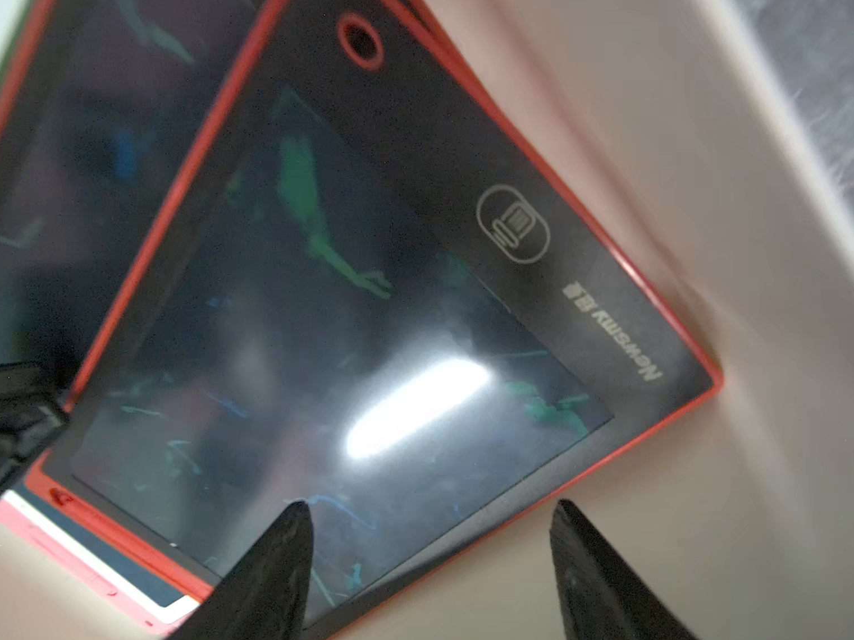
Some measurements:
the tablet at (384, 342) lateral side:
Left.
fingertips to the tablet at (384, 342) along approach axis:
3.6cm.
